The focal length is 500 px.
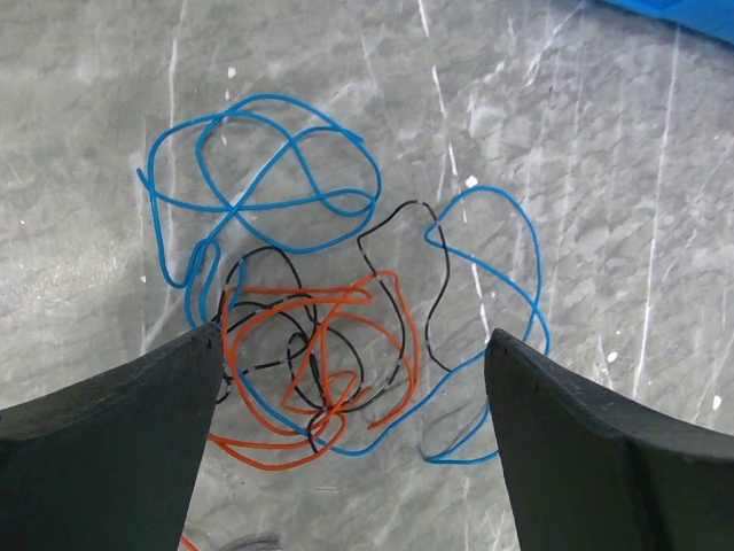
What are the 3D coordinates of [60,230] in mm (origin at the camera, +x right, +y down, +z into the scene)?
(-119, -17, 191)

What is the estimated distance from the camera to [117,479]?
89 millimetres

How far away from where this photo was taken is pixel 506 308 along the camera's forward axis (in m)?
0.269

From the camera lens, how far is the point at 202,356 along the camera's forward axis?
0.131m

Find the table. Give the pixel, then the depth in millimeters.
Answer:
(692, 230), 324 millimeters

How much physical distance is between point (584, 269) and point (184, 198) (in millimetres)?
222

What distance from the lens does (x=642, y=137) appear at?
0.306m

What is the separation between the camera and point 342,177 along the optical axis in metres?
0.234

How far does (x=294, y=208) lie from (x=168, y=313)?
71 millimetres

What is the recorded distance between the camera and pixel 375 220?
0.788 feet

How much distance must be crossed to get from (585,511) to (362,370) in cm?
16.1

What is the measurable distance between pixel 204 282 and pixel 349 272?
6.5 centimetres

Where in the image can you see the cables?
(319, 346)

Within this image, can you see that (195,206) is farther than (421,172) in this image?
No

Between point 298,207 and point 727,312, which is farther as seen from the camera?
point 727,312

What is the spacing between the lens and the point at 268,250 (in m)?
0.221

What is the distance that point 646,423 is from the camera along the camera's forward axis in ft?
0.257

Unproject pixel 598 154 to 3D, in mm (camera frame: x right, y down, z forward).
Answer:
(138, -72, 292)

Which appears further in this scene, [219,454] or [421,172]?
[421,172]
